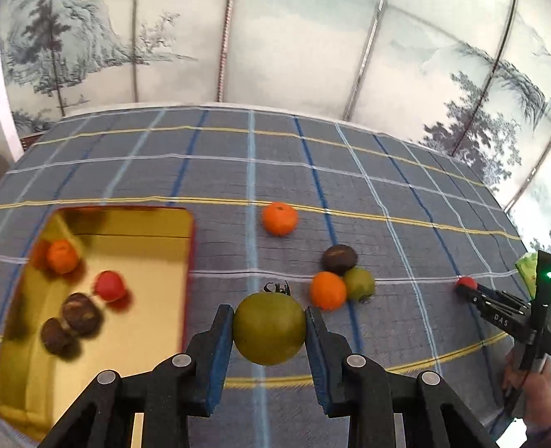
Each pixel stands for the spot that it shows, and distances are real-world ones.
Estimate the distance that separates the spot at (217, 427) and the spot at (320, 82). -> 97.6 centimeters
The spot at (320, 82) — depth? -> 82.0 centimeters
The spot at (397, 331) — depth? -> 23.5 centimeters
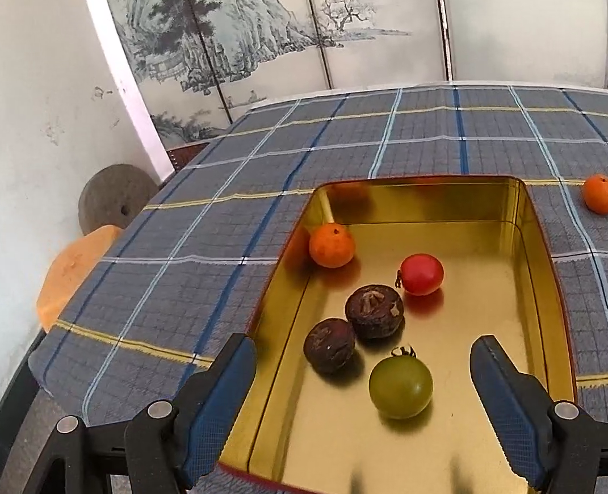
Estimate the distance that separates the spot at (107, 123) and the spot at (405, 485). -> 182.1 centimeters
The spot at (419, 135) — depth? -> 42.2 centimeters
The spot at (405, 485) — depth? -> 14.9 centimeters
